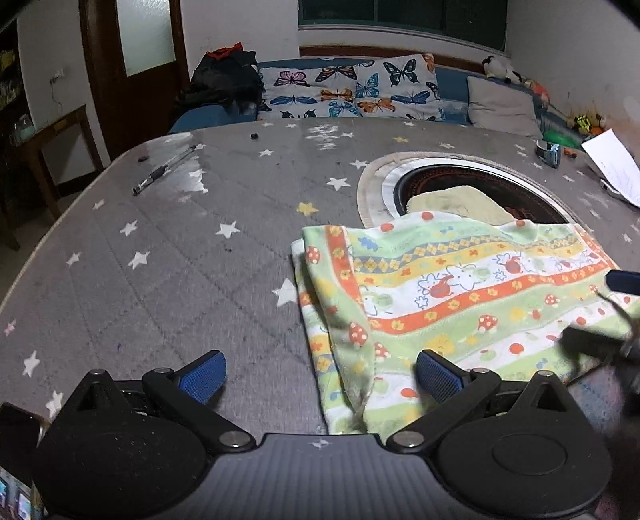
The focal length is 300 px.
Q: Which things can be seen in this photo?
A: A colourful cloth, a star-patterned surface, a pen, butterfly-print cushions, a plain grey cushion, soft toys, white paper, a door, a window and a black gripper.
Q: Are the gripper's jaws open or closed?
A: They are open.
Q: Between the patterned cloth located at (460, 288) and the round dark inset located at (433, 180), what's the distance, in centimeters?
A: 20.8 centimeters.
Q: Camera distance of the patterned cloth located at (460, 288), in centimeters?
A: 18.0 centimeters.
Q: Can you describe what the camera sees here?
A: A robot gripper or hand-held gripper is positioned over a surface with a grey, star-patterned covering, where a colourful patterned cloth lies partly over a round dark area. A pen lies on the left side of the surface. Behind it are a blue seat with butterfly-print cushions, a few toys, a door and a window.
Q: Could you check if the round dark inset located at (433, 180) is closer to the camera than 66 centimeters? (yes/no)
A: Yes.
